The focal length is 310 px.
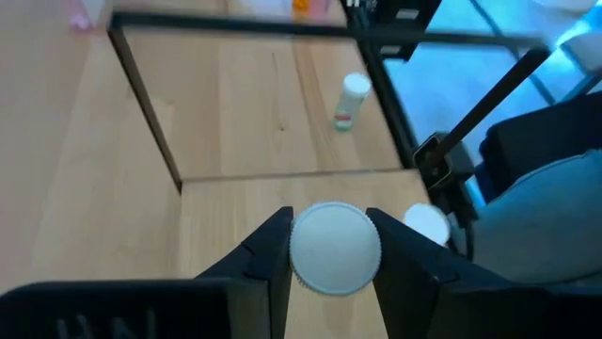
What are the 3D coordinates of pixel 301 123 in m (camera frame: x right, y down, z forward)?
(-0.003, -0.053, 0.338)

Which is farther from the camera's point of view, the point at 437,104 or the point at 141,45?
the point at 437,104

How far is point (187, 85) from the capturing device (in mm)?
340

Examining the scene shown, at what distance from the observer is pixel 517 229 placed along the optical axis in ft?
1.951

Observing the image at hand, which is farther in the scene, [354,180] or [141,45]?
[141,45]

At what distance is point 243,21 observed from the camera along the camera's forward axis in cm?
12.3

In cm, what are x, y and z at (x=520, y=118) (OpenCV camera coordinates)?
(51.2, -12.7, 71.2)

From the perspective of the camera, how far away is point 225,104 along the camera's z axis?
1.101ft

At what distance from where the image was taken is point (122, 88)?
1.059ft

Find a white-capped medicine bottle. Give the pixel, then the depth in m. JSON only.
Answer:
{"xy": [335, 247], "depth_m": 0.087}

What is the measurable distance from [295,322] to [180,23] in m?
0.176

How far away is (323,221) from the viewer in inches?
3.55

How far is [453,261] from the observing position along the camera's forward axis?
67 mm

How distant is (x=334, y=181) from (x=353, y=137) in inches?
4.12

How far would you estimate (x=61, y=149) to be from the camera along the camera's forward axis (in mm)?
276

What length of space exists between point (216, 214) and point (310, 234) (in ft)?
0.486

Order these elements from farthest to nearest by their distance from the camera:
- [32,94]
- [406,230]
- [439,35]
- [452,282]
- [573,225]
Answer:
[573,225] > [32,94] > [439,35] > [406,230] > [452,282]

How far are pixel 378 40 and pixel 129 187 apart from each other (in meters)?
0.240
